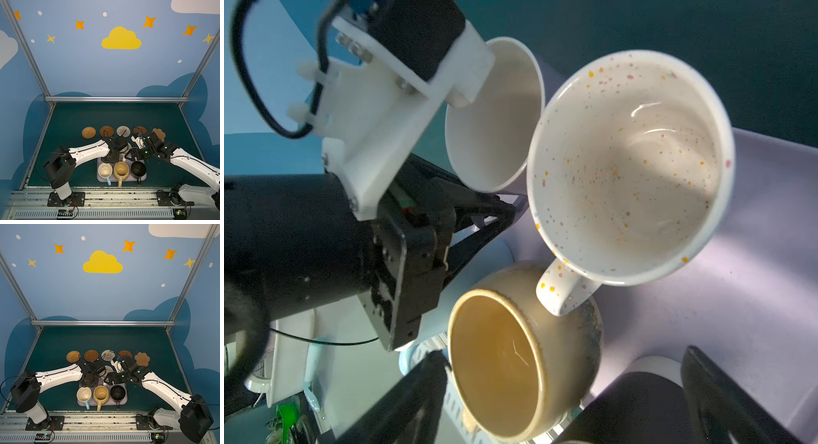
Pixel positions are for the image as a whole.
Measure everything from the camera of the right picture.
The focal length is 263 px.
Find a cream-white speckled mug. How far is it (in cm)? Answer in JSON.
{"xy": [627, 161], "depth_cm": 19.5}
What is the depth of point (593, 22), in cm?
22.1
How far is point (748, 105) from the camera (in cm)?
16.2
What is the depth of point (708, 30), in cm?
17.4
